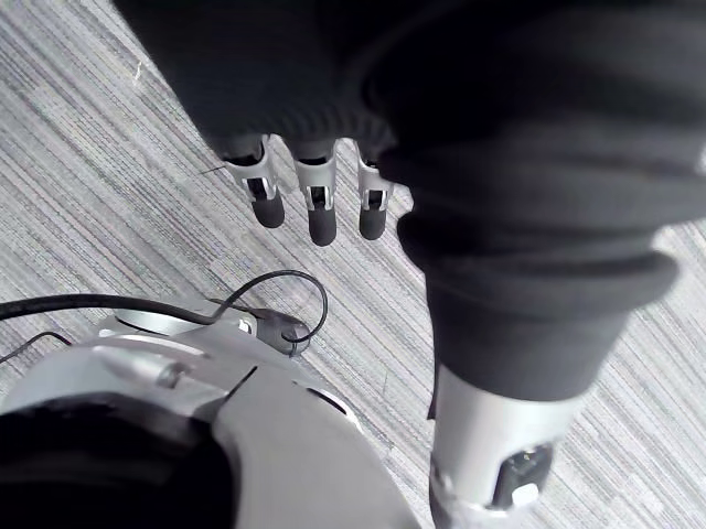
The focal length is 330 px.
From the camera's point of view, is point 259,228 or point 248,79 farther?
point 259,228

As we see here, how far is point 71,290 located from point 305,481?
2.050 feet

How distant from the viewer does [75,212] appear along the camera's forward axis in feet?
1.70

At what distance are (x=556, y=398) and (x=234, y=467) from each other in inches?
2.79

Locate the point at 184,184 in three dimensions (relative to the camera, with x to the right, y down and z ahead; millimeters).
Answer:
(-289, -154, 548)

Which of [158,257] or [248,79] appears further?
[158,257]

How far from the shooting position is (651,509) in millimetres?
750

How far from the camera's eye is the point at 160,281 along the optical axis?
54.2 cm

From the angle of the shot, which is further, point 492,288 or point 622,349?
point 622,349

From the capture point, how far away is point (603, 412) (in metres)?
0.72

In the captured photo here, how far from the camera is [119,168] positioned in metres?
0.53

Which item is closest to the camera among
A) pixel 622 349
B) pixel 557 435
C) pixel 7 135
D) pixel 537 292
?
pixel 537 292

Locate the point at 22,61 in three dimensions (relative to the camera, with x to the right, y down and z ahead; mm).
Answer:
(-522, -337, 499)

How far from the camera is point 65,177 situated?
0.52m

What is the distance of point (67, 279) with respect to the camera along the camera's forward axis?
20.40 inches

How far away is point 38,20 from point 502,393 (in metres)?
0.81

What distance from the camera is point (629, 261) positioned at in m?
0.06

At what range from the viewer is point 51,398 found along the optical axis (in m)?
0.10

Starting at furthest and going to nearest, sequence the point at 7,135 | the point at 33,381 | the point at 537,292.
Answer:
the point at 7,135 > the point at 33,381 > the point at 537,292

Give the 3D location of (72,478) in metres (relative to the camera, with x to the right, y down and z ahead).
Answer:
(-0.065, 0.045, 0.074)

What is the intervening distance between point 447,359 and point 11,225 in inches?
27.75

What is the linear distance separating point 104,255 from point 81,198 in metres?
0.09

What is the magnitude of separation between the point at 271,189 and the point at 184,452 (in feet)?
0.39
